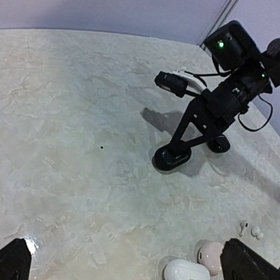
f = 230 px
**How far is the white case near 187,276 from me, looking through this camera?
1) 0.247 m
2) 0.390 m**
1

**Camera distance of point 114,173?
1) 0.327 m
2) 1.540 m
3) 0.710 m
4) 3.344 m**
1

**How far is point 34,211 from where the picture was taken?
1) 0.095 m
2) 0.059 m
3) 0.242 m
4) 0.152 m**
3

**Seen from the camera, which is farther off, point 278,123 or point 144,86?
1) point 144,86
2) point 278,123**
2

